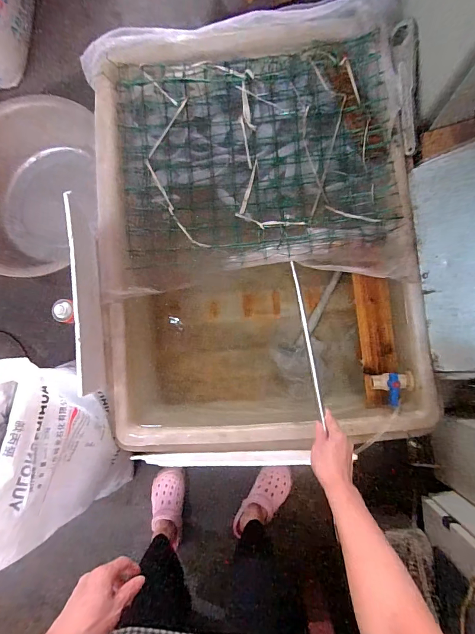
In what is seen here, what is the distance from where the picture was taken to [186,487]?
105.2 centimetres

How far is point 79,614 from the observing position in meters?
0.387

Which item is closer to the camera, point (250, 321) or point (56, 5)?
point (250, 321)

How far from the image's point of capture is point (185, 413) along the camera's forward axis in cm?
106.0

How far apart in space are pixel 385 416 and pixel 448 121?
2.412 ft

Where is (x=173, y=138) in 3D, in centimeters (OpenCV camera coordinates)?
(-17.6, -49.2, 95.6)

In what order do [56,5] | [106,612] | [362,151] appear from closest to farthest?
[106,612], [362,151], [56,5]

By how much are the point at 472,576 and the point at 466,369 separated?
39.8 cm

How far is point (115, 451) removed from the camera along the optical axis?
2.882 ft

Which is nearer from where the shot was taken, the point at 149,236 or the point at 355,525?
the point at 355,525

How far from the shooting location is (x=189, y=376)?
1059 millimetres

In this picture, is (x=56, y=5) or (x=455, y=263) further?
(x=56, y=5)

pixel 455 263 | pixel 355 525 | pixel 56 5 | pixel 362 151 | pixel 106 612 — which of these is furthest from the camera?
pixel 56 5

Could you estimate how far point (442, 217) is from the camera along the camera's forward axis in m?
0.805

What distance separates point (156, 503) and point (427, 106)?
4.290ft

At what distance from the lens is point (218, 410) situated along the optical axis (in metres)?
1.079

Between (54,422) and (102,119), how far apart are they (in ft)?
2.572

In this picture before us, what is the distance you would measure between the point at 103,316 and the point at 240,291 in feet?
1.290

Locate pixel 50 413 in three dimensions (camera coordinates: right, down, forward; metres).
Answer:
(-0.375, 0.193, 0.695)

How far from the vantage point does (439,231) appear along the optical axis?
814 mm

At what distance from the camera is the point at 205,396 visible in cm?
107.2

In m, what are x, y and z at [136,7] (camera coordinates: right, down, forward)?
(-0.367, -1.124, 1.258)

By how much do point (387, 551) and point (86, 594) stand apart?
36.3 centimetres
